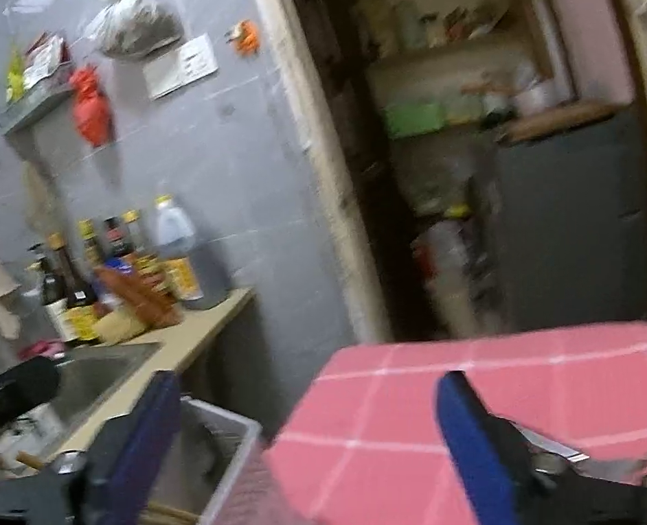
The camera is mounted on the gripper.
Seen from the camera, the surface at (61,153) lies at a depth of 37 inches.
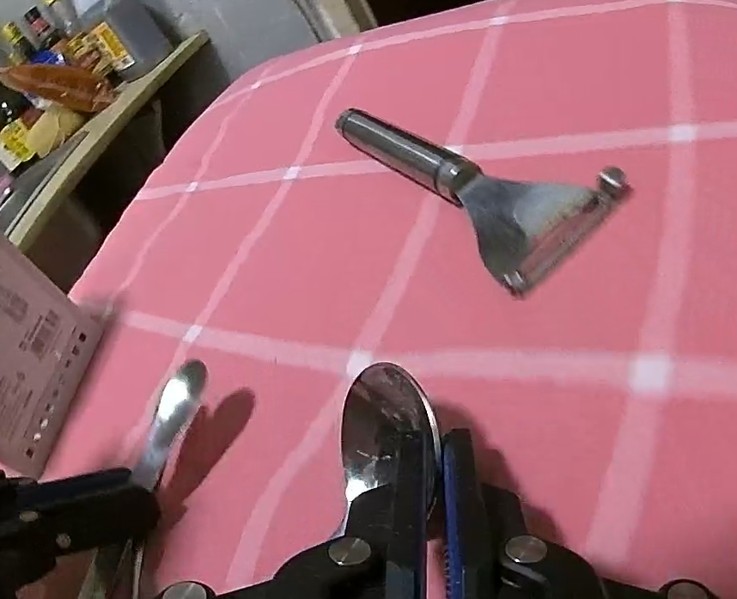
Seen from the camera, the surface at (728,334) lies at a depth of 4 inches.
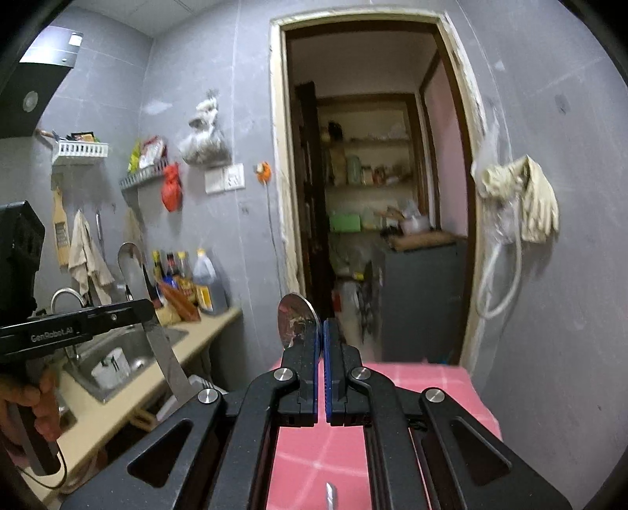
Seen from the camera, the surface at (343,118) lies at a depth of 74 inches.
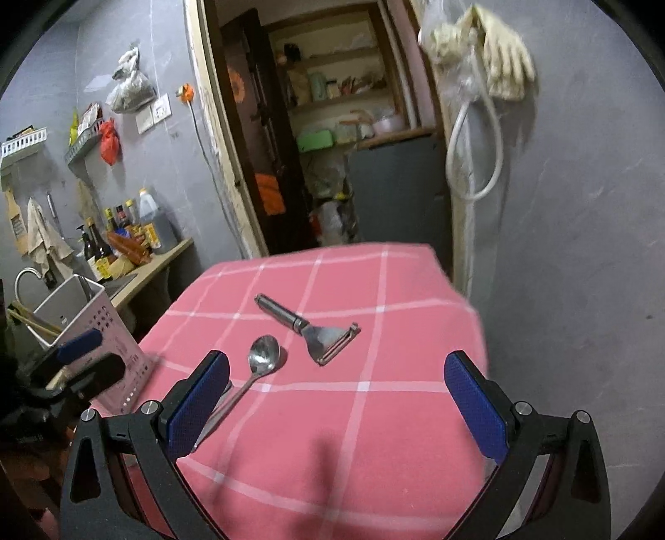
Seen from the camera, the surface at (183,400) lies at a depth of 3 inches.
